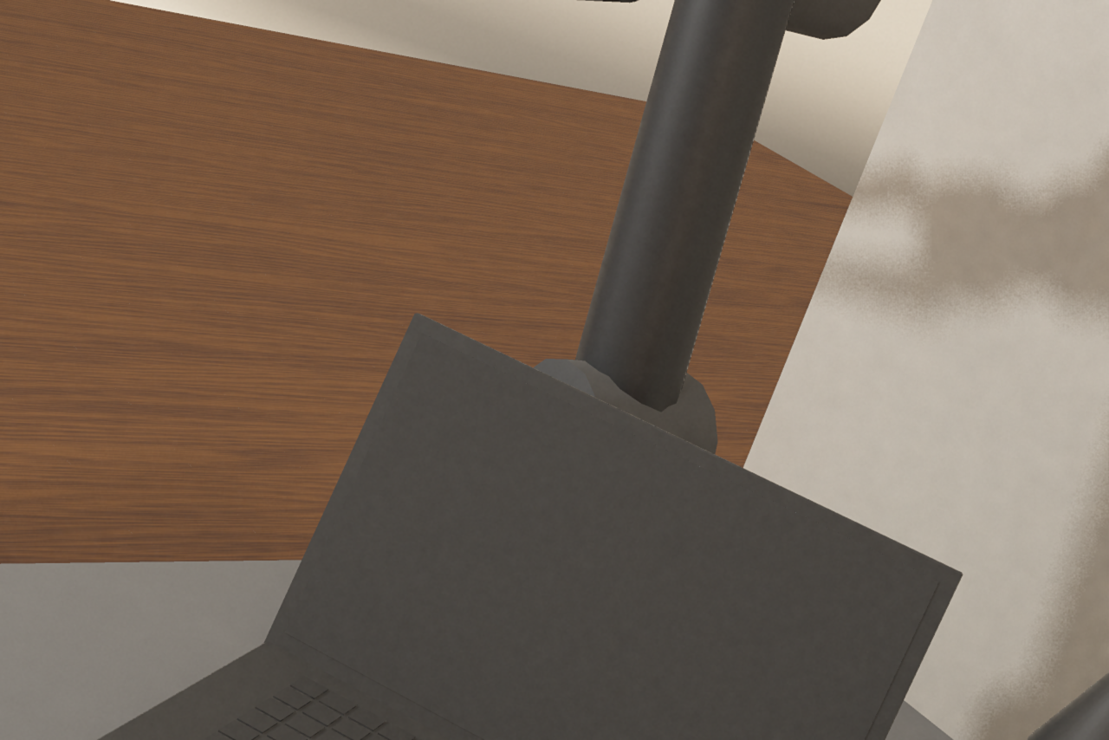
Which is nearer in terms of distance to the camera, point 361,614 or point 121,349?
point 361,614

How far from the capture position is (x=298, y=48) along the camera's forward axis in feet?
19.319

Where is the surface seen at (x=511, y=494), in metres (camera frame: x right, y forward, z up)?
(-0.024, 1.158, -0.069)

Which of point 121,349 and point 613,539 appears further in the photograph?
point 121,349

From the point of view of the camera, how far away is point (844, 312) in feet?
4.948

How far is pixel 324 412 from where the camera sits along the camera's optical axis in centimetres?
338.8

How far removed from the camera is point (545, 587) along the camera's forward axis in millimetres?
1149

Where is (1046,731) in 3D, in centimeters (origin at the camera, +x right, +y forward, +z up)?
(22.6, 96.5, -16.7)

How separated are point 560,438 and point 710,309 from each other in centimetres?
366.4

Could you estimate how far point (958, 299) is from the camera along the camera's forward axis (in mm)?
1433

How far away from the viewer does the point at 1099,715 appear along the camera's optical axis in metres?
0.945

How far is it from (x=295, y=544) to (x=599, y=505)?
70.85 inches

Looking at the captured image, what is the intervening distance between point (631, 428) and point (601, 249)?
3834 mm

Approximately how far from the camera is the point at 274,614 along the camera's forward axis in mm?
1249

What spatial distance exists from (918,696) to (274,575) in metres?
0.458

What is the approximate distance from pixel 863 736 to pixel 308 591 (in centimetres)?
32.1

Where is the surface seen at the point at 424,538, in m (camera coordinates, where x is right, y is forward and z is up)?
(-0.072, 1.170, -0.094)

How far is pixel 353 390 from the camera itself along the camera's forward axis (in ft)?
11.575

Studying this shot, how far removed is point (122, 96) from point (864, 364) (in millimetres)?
3548

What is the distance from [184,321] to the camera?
11.684 ft
